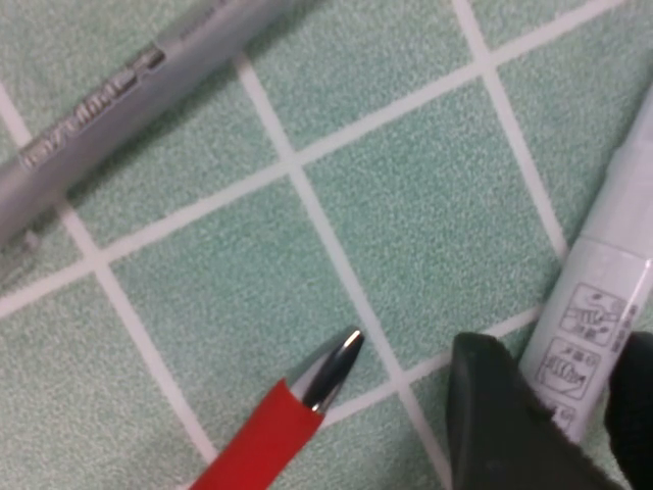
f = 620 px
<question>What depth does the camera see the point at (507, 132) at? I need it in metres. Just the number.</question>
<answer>0.112</answer>
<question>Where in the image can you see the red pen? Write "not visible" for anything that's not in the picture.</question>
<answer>(275, 429)</answer>
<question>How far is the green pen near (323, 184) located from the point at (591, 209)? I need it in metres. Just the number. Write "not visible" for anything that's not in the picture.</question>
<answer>not visible</answer>
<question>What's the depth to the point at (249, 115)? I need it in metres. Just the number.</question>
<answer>0.107</answer>
